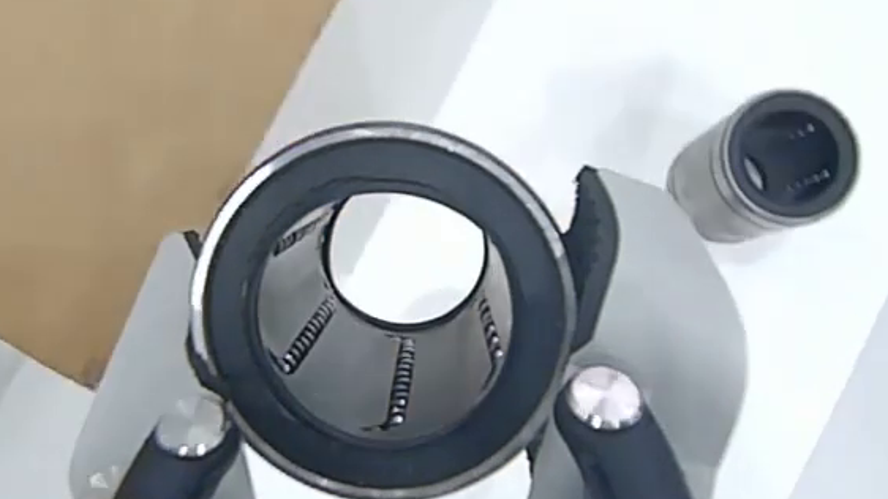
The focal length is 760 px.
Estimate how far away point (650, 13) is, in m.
0.35
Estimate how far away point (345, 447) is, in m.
0.10
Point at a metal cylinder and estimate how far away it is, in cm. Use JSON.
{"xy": [775, 165], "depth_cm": 31.7}
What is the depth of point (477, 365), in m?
0.10
